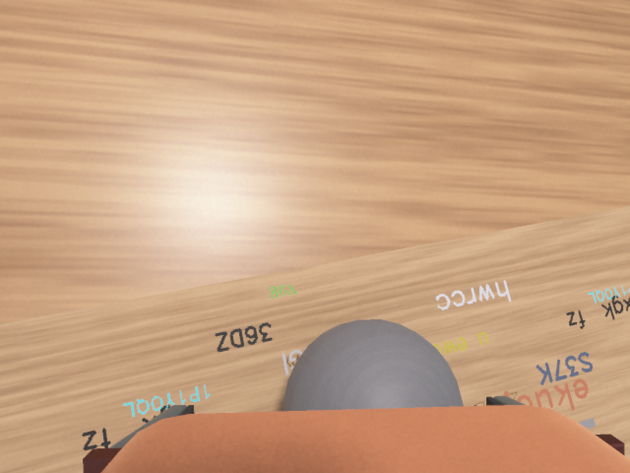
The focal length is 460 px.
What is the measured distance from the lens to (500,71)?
259 mm

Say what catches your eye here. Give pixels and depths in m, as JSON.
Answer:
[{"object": "ball", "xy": [370, 371], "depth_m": 0.148}]

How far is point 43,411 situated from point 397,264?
0.162 m

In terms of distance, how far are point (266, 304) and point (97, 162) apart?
9.8 centimetres

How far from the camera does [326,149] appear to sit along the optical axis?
0.228m

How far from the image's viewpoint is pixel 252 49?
23.0 centimetres

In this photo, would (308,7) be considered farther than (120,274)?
Yes

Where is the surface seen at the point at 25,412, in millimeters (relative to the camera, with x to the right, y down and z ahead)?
(-113, 68, 179)

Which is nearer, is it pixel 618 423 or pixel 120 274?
pixel 120 274

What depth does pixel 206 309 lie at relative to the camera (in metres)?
0.200

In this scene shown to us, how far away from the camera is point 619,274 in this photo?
24.9 centimetres

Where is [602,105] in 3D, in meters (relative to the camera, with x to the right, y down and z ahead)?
(0.169, -0.077, 0.270)

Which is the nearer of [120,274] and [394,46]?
[120,274]

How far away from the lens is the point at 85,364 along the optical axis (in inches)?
7.33

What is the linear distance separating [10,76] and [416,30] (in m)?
0.202

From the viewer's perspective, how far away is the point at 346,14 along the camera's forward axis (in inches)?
9.66

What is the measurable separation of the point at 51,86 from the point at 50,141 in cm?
2.6

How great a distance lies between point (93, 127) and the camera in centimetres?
20.6
